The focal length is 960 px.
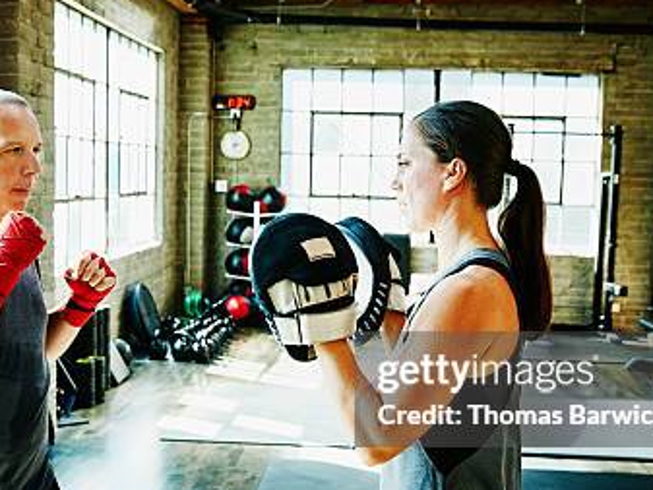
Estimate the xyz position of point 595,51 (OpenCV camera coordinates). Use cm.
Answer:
(286, -207, 1051)

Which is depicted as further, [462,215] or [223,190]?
[223,190]

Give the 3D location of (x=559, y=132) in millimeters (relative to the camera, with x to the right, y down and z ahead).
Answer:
(2522, -1225, 10691)

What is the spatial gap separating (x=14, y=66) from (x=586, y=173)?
23.6 feet

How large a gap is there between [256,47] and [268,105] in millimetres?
649

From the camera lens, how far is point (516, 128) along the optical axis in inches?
422

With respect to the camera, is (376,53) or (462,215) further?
(376,53)

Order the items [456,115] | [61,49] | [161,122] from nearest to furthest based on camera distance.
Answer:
[456,115] < [61,49] < [161,122]

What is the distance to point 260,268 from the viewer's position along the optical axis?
64.8 inches

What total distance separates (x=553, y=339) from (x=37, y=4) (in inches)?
255

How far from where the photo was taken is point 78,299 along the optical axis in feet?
7.80

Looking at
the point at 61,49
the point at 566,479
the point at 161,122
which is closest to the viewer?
the point at 566,479

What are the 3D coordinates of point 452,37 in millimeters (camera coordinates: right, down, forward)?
(1356, -2251, 10561)

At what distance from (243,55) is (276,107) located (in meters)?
0.68

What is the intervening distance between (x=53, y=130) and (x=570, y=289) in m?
6.59

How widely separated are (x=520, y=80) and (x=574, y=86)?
0.59 m

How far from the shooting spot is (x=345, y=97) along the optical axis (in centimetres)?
1079

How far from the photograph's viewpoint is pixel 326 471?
5158 mm

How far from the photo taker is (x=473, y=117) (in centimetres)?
160

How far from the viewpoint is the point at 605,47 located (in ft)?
34.5

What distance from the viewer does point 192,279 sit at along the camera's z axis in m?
10.5

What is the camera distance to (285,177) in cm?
1081

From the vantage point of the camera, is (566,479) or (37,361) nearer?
(37,361)
